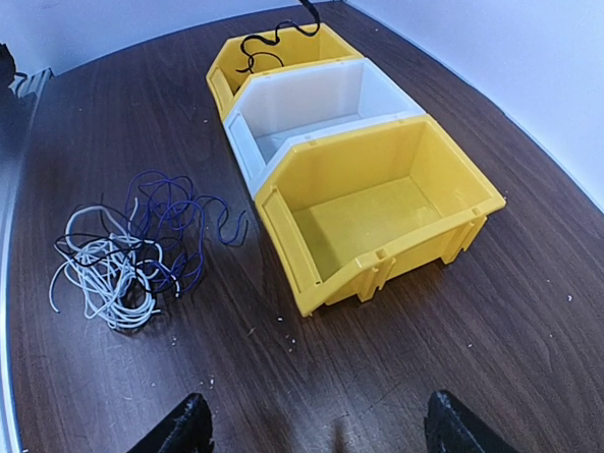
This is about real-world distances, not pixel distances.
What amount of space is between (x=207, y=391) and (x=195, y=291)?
0.088 m

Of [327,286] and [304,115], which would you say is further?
[304,115]

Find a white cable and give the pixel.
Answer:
(103, 280)

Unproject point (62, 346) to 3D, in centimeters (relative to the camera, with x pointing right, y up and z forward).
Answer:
(-22.1, -10.9, 25.2)

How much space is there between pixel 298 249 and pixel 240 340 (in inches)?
3.43

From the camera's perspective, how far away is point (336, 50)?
41.1cm

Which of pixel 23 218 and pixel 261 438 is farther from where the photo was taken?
pixel 23 218

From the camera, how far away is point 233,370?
0.821 feet

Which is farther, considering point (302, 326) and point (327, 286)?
point (302, 326)

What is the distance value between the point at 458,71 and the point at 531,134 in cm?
17.0

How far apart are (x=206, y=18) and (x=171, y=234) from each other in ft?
1.899

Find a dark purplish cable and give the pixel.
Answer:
(183, 204)

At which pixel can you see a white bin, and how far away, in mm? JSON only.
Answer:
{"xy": [349, 87], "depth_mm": 388}

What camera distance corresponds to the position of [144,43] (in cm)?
59.9

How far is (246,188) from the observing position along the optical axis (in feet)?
1.169

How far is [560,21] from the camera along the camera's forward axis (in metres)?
0.317

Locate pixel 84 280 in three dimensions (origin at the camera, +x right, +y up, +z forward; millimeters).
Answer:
(-187, -46, 254)

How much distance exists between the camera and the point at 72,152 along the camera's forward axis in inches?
15.90

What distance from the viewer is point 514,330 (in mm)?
261

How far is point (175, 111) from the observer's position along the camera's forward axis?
1.453ft
